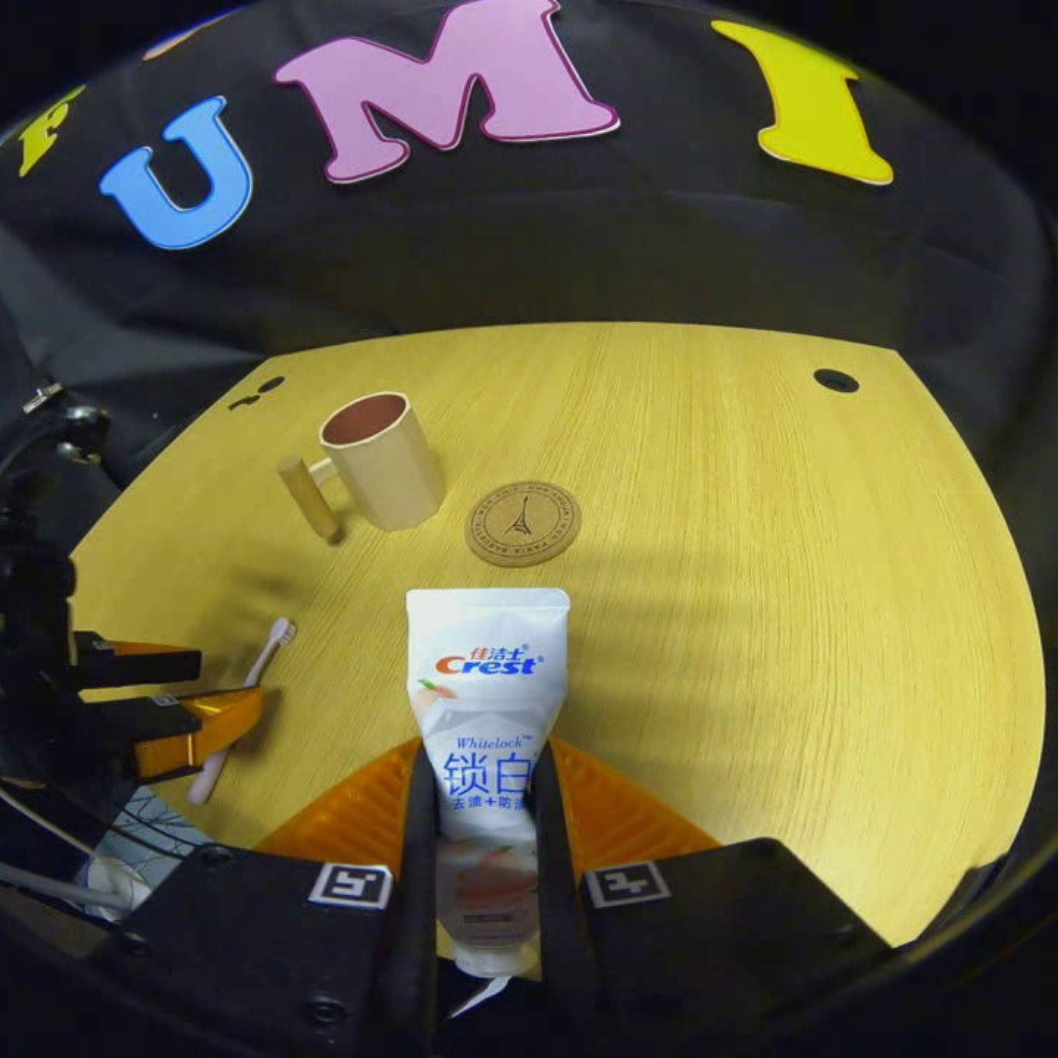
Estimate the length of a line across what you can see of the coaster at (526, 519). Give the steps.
Actual span ≈ 8.6 cm
Opposite edges: (468, 524), (578, 524)
Apparent span = 578 - 468 = 110 px
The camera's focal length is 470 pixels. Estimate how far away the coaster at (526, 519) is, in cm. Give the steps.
Depth = focal length × actual span / apparent span = 470 × 8.6 / 110 = 36.7 cm
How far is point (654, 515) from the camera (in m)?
0.328
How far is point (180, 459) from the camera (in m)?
0.670
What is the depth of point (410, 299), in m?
0.618
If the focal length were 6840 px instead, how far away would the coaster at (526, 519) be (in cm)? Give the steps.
Depth = focal length × actual span / apparent span = 6840 × 8.6 / 110 = 534.8 cm
